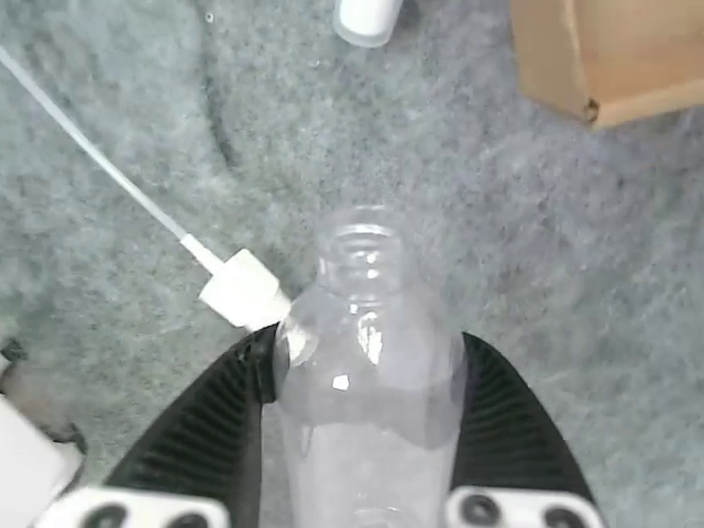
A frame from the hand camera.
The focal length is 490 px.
The distance separating the surface at column 151, row 178 and the surface at column 569, row 40 is roughly 13.5 centimeters.
The surface at column 196, row 450 and the surface at column 631, row 349 are 18.1 centimeters apart.
The surface at column 569, row 40 appears at a camera distance of 10.9 centimeters.
Between the surface at column 196, row 450 and the surface at column 367, row 30, the one closer to the camera is the surface at column 196, row 450.
Of the pair the surface at column 631, row 349 and the surface at column 151, row 178, the one farther out is the surface at column 631, row 349.
From where the picture was taken, the surface at column 642, row 459 is about 22.7 centimeters away.
The surface at column 78, row 242 appears at a camera distance of 18.0 centimeters.
As the crow flies, the surface at column 367, row 30 to the surface at column 642, row 459 is 21.7 centimeters.
